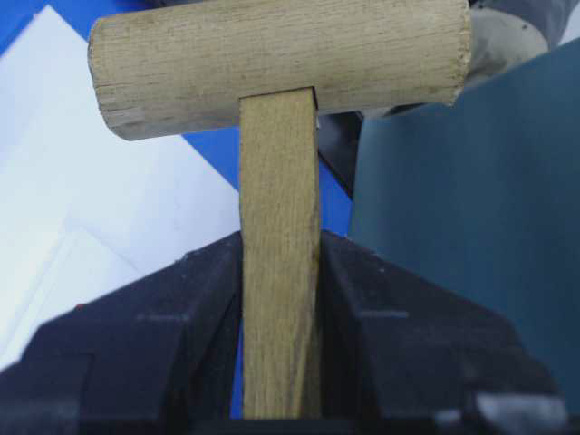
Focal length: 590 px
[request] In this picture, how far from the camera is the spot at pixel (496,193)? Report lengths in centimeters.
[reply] 49.6 cm
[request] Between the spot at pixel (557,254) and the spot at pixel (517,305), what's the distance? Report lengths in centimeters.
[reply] 4.7 cm
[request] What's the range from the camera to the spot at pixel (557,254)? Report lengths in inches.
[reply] 16.6 in
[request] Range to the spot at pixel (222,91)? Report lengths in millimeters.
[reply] 156 mm
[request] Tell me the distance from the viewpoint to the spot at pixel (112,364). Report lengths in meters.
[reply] 0.073 m
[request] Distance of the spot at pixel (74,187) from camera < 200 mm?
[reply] nope
